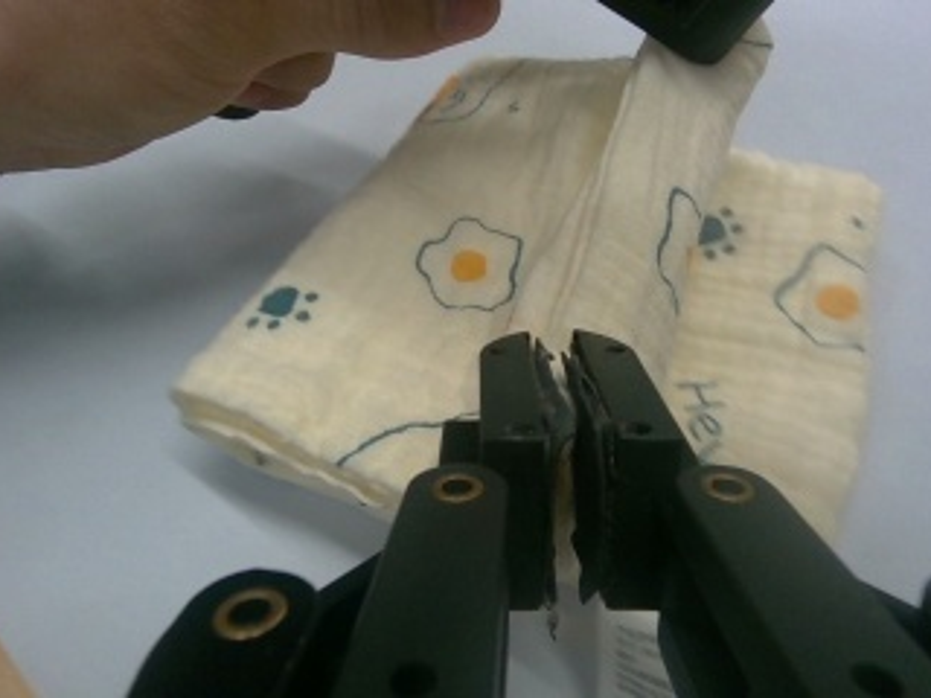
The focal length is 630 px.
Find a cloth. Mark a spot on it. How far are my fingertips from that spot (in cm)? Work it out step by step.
Where the fingertips would meet: pixel (546, 385), depth ≈ 11.2 cm
Cloth: pixel (408, 280), depth ≈ 17.0 cm
Ahead = object depth - fingertip depth = 17.0 - 11.2 = 5.8 cm
Right of the fingertips ≈ -3.2 cm
Down from the fingertips ≈ -2.5 cm
Total distance = √(ahead² + right² + down²) = √(5.8² + (-3.2)² + (-2.5)²) = 7.1 cm
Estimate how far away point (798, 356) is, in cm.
15.4
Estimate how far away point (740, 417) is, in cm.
14.9
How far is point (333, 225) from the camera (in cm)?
18.1
